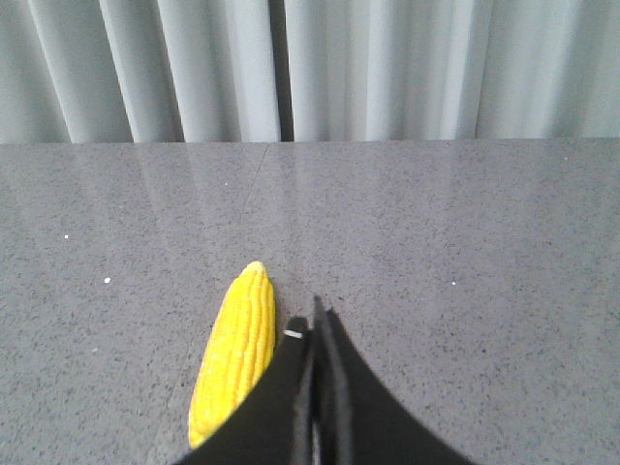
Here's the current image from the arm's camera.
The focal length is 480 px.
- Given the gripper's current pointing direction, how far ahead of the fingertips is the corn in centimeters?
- 18 centimeters
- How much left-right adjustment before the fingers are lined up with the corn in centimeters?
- Left 5 centimeters
